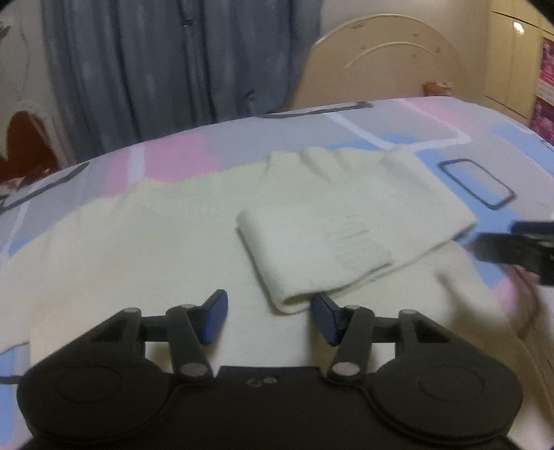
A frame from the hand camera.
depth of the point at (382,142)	344 millimetres
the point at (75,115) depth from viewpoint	849 millimetres
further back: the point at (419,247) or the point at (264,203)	the point at (264,203)
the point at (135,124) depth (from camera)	1014 millimetres
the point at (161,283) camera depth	179 millimetres
